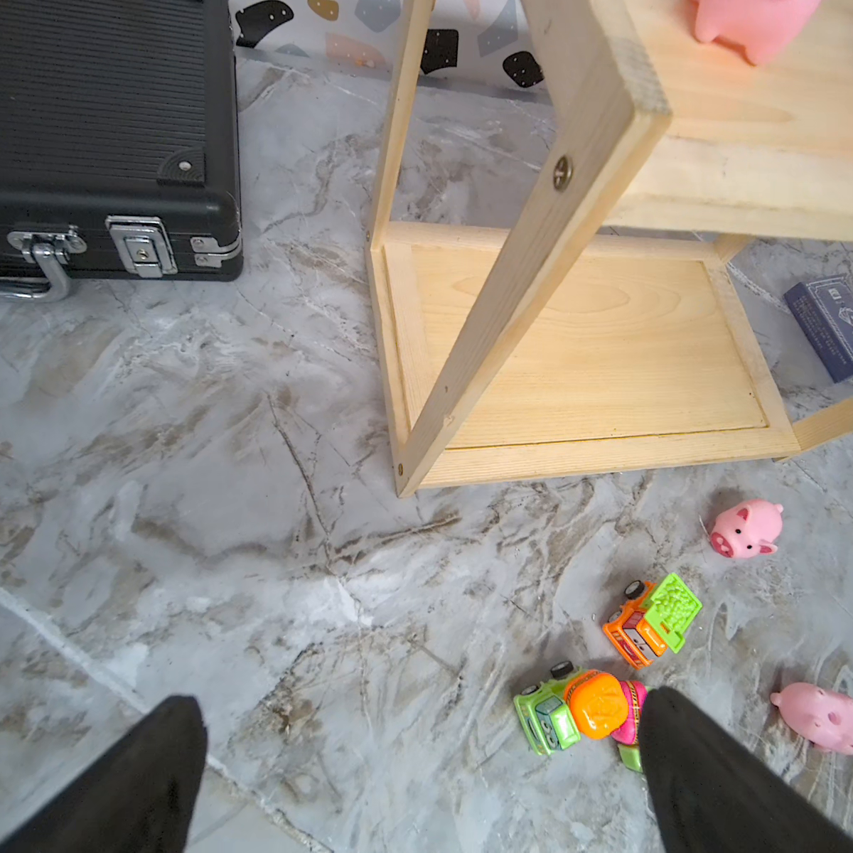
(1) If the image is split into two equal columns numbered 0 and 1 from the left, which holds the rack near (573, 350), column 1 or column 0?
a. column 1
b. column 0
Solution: a. column 1
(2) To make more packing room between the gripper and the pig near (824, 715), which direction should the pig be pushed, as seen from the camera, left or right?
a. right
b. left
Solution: a. right
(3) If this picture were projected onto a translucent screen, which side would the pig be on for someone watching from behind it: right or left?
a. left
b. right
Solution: a. left
